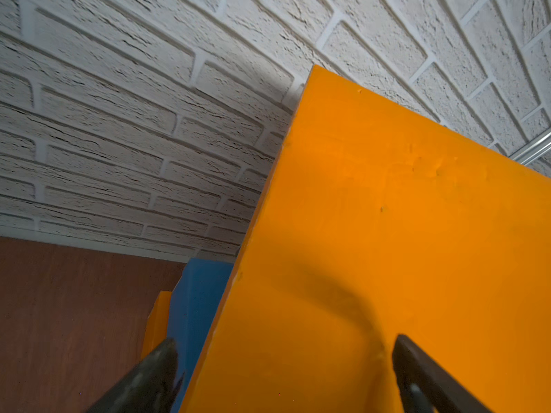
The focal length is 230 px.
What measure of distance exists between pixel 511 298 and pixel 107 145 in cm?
53.2

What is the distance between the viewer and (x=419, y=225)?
141mm

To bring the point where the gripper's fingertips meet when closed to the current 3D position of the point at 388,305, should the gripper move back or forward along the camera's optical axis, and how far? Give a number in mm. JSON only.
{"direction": "forward", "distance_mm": 27}

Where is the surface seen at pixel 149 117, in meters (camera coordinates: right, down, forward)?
(-0.201, -0.133, 0.388)

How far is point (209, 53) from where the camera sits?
0.333 metres

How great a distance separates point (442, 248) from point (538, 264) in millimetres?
84

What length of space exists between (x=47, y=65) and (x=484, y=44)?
63.3 centimetres

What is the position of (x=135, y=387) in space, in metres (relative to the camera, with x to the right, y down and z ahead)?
(-0.041, 0.050, 0.069)

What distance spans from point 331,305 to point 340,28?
1.167 ft

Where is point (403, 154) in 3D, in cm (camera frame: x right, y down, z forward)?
(9.4, -3.5, 16.5)

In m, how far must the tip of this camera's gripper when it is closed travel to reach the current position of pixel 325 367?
0.028

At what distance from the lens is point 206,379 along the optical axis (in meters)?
0.089

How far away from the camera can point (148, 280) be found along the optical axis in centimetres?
53.4

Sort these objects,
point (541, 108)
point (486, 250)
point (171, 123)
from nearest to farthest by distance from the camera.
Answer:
1. point (486, 250)
2. point (171, 123)
3. point (541, 108)

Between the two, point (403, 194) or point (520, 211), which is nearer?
point (403, 194)

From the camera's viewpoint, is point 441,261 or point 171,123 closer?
point 441,261

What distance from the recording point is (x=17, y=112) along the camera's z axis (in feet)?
1.173

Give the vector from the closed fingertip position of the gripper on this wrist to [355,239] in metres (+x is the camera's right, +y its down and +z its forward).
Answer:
(0.040, -0.035, 0.036)

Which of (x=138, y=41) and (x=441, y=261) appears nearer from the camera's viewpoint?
(x=441, y=261)

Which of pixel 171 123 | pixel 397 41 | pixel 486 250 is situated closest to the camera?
pixel 486 250

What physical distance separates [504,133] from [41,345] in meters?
0.973

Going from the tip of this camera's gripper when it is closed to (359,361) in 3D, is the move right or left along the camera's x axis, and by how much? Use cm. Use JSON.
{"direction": "right", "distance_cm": 3.6}

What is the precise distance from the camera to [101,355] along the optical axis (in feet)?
1.378

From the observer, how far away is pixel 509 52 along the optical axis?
370 mm

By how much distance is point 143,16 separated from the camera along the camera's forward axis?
0.981 feet

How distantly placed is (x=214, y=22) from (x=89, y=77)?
0.188 meters

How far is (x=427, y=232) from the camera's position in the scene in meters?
0.141
